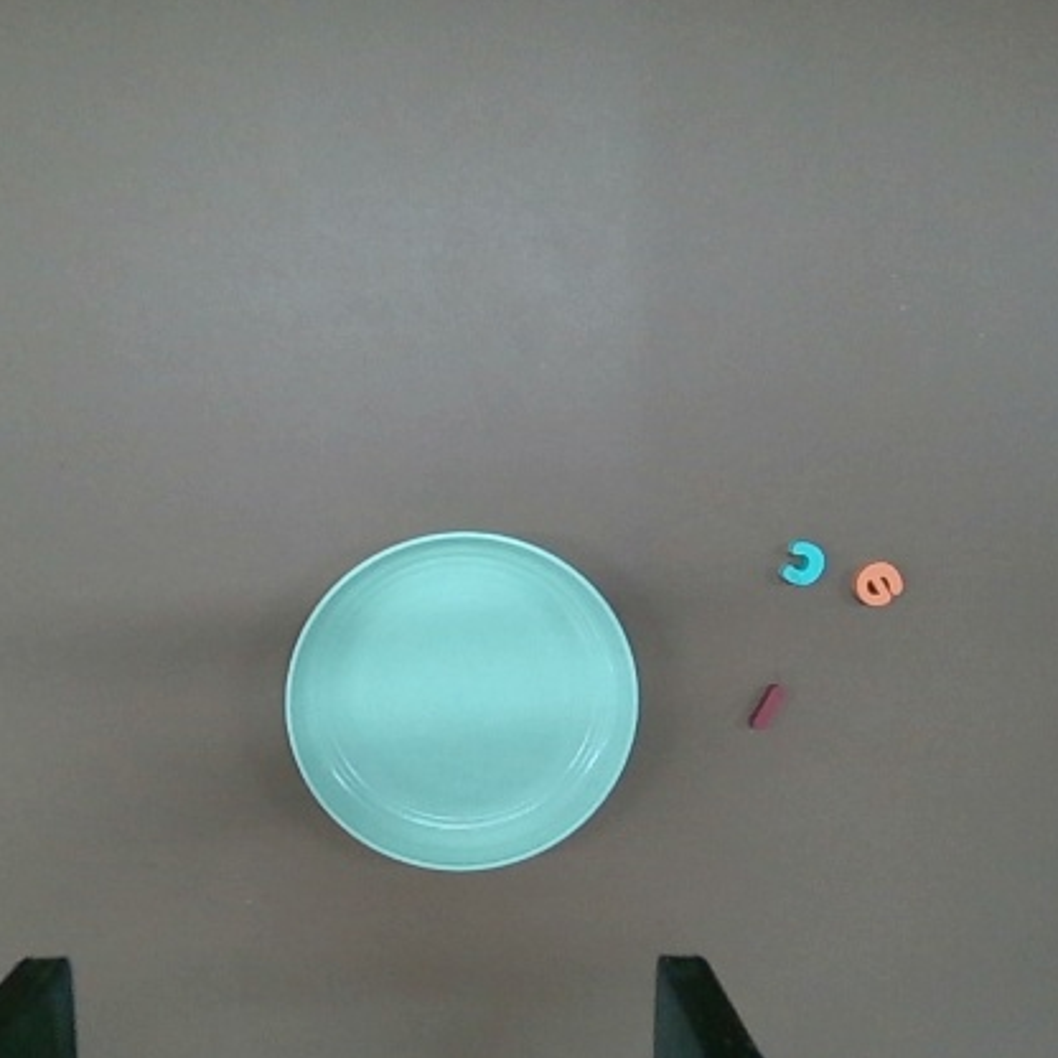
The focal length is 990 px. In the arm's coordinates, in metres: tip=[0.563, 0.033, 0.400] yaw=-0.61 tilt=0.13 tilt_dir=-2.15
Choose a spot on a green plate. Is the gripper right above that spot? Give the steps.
Green plate: at (464, 672)
Spot straight below the gripper: (408, 564)
Error right in the picture ≈ 0.030 m
Error up in the picture ≈ -0.066 m
Picture right, in the arm's axes = (cos(yaw), sin(yaw)) = (cos(-0.61), sin(-0.61)) = (0.820, -0.573)
Picture up, in the arm's axes = (-sin(yaw), cos(yaw)) = (0.573, 0.820)
Move = error right × picture right + error up × picture up = 0.030 × (0.820, -0.573) + (-0.066) × (0.573, 0.820) = (-0.013, -0.071) m
Goal = tip + move = (0.563, 0.033) + (-0.013, -0.071) = (0.550, -0.038) m
Length of the move = √((-0.013)² + (-0.071)²) = 0.072 m
Lined up (within 0.02 m)? 0.072 ≥ 0.02, so no
